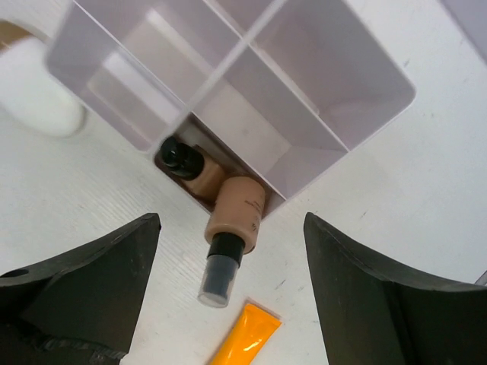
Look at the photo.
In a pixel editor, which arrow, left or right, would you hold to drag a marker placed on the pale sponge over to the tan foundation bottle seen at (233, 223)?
Right

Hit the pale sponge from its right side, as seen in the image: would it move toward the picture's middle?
No

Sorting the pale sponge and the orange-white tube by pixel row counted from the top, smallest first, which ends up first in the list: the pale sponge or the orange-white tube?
The pale sponge

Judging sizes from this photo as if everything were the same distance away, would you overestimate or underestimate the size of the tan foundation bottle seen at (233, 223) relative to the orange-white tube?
Overestimate

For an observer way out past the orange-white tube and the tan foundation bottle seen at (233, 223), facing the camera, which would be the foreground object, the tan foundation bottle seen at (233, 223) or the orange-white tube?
The orange-white tube

